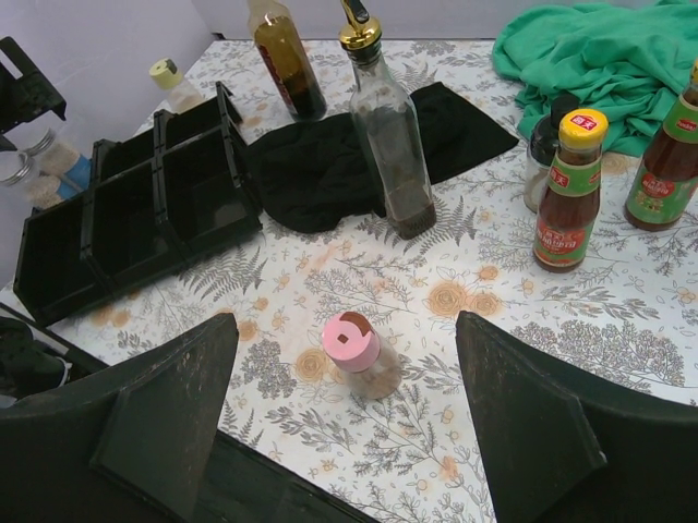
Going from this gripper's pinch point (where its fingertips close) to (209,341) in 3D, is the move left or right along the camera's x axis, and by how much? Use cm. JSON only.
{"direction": "left", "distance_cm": 3.8}

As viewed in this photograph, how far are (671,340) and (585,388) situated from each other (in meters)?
0.414

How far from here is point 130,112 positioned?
0.903m

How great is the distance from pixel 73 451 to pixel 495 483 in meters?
0.095

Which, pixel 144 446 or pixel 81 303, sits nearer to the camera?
pixel 144 446

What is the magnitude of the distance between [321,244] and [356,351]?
0.239 m

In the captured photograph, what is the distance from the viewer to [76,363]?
601 mm

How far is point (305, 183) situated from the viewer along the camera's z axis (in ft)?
1.982

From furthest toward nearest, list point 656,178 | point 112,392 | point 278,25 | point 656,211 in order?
point 278,25 → point 656,211 → point 656,178 → point 112,392

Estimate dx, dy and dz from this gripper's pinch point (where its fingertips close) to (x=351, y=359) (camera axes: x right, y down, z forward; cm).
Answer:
(0.3, 6.1, 22.1)

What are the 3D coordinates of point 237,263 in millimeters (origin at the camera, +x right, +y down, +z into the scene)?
(-159, -5, 608)

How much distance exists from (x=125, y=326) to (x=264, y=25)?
46.8cm

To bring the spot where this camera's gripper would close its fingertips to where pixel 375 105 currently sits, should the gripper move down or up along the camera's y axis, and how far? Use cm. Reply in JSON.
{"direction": "up", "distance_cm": 16.5}

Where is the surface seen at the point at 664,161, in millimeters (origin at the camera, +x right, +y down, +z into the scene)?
(286, -95, 384)

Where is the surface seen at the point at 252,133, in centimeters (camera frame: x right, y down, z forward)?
(-17.2, -23.6, 75.7)

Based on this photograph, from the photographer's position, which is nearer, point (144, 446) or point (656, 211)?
point (144, 446)

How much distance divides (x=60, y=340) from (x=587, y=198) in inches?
28.05

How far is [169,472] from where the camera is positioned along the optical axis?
0.308 ft

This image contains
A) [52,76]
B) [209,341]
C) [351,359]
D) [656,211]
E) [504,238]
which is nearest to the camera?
[209,341]

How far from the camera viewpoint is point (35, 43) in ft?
2.405

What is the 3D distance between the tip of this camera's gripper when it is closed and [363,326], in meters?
0.234

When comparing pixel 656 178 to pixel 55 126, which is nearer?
pixel 656 178

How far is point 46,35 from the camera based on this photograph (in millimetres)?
743

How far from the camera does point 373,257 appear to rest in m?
0.545

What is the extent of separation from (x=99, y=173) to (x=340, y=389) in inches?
21.21

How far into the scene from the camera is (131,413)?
0.078m

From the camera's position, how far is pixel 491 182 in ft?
1.811
